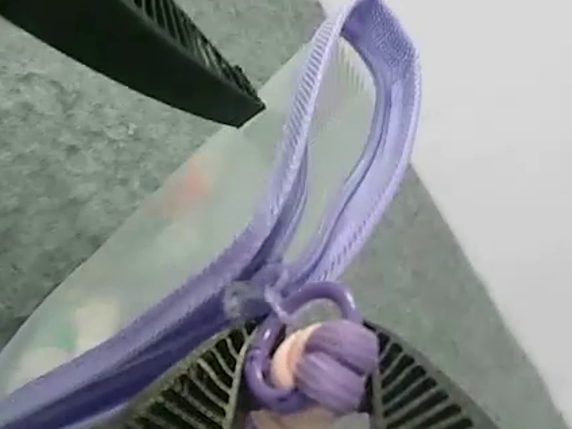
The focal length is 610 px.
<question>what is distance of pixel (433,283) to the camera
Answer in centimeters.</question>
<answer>52.5</answer>
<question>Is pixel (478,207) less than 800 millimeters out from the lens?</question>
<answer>yes</answer>
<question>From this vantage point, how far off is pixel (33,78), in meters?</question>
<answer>0.377</answer>
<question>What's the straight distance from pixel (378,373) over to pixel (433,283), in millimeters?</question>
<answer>434</answer>
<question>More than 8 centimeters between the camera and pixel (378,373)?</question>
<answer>yes</answer>
